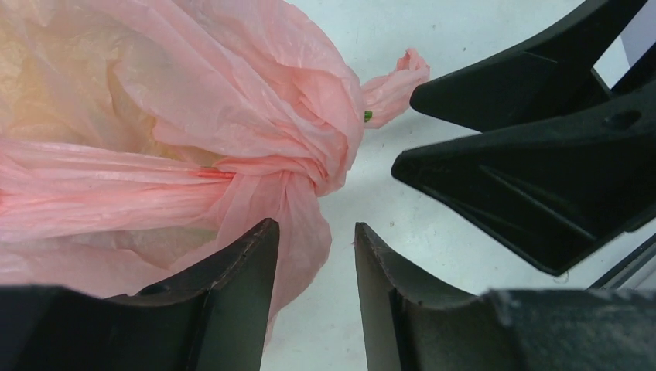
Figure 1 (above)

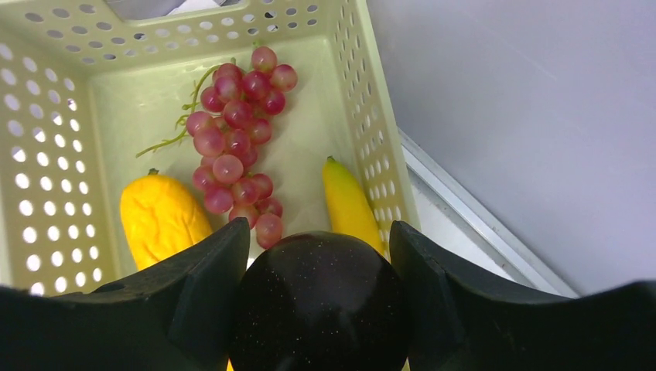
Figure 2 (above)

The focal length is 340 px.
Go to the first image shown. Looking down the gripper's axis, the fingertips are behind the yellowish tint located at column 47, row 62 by 0.067 m.
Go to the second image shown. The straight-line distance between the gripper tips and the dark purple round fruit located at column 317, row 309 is 0.060 m.
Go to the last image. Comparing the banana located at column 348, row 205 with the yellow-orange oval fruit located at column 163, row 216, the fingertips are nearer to the banana.
